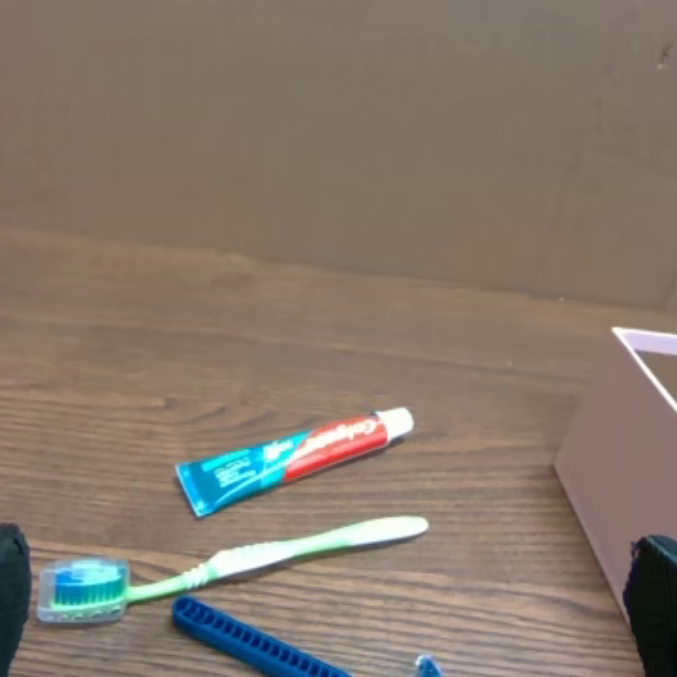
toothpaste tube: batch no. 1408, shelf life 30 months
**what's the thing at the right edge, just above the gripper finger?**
It's a pale pink, open-topped box, partly out of frame.

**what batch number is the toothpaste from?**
The toothpaste is from batch 1408.

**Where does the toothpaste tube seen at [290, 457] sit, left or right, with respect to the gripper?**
left

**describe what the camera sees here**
A toothpaste tube, a green and white toothbrush with a clear head cover and a partly visible blue razor lie on a wood-grain surface, with a pale pink open box at the right and dark gripper fingers at the edges.

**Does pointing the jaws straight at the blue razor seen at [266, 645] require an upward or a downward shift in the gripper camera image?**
down

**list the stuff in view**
toothpaste tube, toothbrush, blue razor, pale pink box, gripper fingers

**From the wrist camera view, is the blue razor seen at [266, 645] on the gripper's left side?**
yes

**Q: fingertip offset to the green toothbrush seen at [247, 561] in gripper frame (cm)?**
left by 4.0 cm, down by 14.7 cm and forward by 14.1 cm

